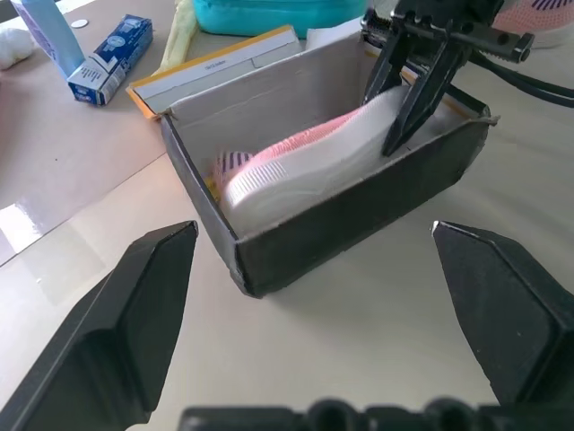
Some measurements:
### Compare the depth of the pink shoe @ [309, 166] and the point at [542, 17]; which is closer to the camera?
the pink shoe @ [309, 166]

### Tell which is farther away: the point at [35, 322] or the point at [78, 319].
the point at [35, 322]

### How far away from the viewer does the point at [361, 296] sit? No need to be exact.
approximately 22cm

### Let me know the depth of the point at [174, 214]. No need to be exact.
approximately 27cm

